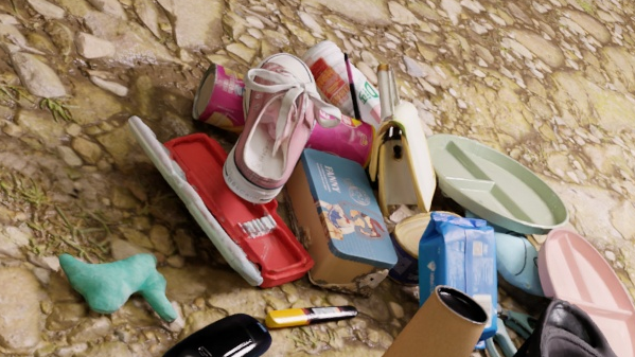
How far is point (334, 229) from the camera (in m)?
1.067
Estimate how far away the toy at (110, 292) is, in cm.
87.2
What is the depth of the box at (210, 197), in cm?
99.4
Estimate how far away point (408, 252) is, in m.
1.153
